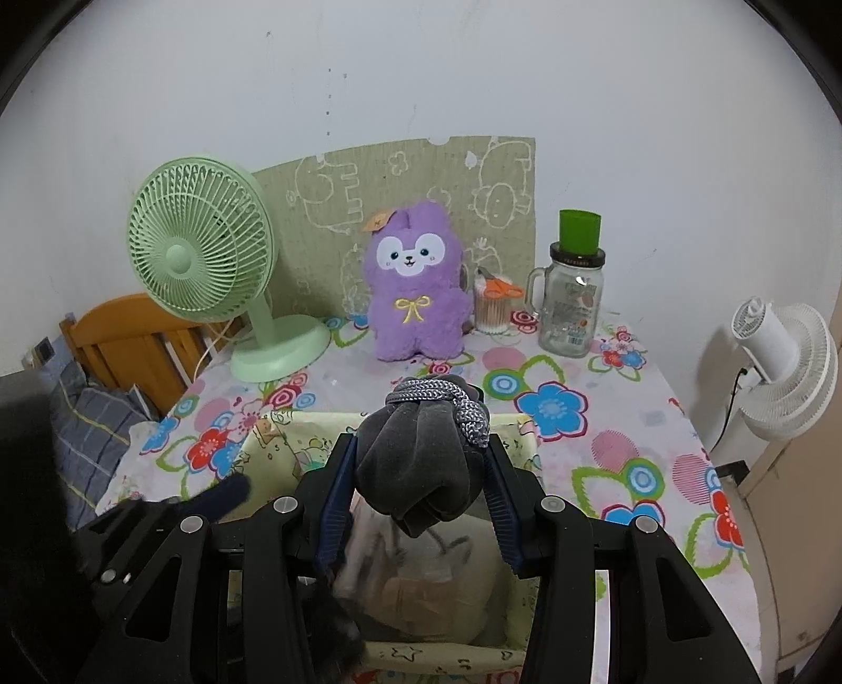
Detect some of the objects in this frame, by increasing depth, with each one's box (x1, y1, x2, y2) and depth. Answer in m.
- green desk fan: [127, 157, 330, 383]; 0.272 m
- glass mason jar mug: [525, 242, 605, 358]; 0.369 m
- purple plush toy: [364, 200, 472, 361]; 0.400 m
- cotton swab container: [474, 273, 512, 334]; 0.451 m

